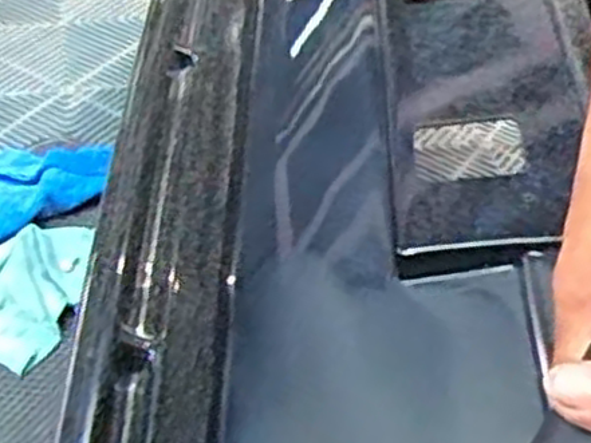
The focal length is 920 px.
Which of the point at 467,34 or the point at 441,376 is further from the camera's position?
the point at 467,34

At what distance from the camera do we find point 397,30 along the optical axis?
2.076 feet

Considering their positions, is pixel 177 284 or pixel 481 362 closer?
pixel 177 284

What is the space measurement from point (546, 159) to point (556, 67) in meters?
0.09

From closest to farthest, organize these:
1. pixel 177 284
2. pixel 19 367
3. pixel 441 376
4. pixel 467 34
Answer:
pixel 177 284 < pixel 441 376 < pixel 467 34 < pixel 19 367

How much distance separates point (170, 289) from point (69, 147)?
2.553 feet

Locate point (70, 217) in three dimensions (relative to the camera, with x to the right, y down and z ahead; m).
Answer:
(-0.280, -0.005, 1.130)

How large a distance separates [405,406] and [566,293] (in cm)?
20.6

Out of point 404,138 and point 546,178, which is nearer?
point 546,178

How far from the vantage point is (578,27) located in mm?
604

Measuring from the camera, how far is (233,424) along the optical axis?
1.574 feet

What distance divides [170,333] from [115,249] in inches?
2.17

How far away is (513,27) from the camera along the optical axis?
2.000ft

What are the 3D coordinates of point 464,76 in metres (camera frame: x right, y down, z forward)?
(0.103, -0.088, 0.586)

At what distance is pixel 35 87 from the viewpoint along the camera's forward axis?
52.71 inches

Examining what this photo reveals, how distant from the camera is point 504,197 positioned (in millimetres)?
501

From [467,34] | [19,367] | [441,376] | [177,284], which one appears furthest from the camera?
[19,367]

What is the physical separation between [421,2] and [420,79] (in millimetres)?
91

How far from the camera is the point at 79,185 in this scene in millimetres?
1159

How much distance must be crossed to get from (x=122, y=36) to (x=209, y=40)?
0.86 meters

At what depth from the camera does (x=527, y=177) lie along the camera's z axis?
0.51 metres

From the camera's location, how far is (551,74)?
56.8cm

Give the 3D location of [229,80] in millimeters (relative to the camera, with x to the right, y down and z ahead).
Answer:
(-45, -94, 627)
